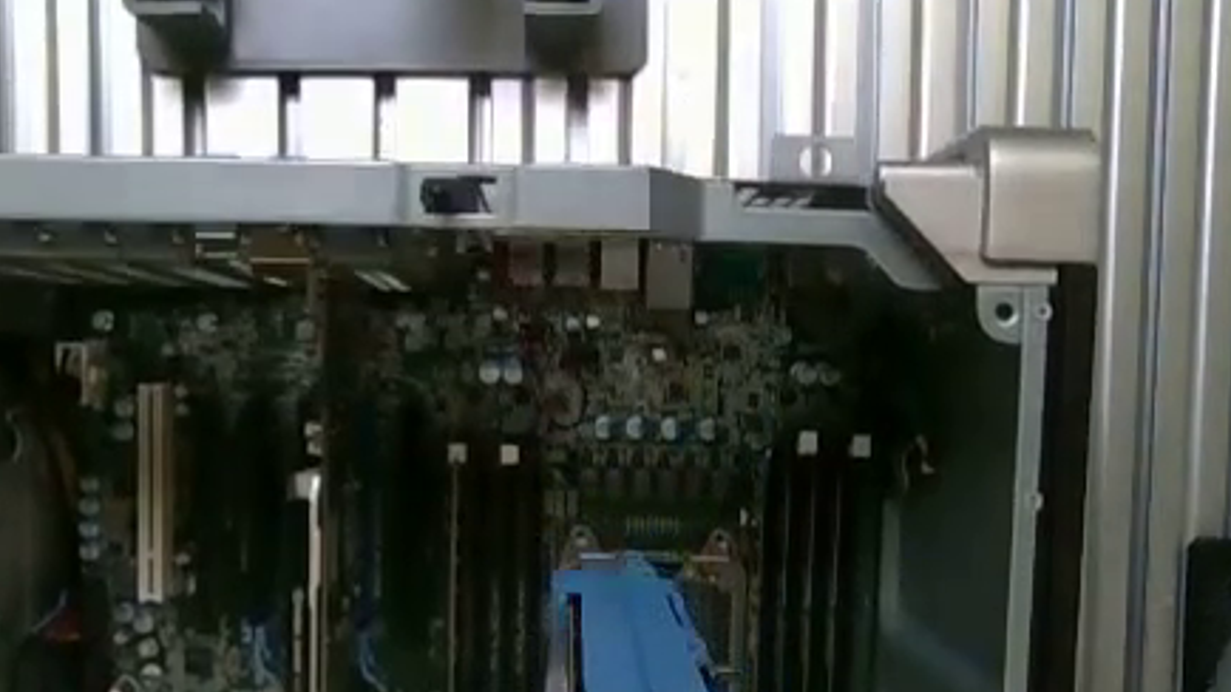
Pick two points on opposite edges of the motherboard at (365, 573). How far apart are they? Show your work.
Real size ~ 30.2 cm
Opposite edges: (104, 602), (846, 521)
Size in the image = sqrt((846 - 104)**2 + (602 - 521)**2) = 746 px
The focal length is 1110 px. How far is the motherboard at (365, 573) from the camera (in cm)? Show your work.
Distance from the camera = focal length * real size / size in the image = 1110 * 30.2 / 746 = 44.9 cm
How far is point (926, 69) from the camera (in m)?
0.452
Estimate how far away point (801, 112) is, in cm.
45.3
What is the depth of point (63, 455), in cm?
44.1
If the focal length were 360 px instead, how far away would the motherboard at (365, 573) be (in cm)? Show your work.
Distance from the camera = focal length * real size / size in the image = 360 * 30.2 / 746 = 14.6 cm
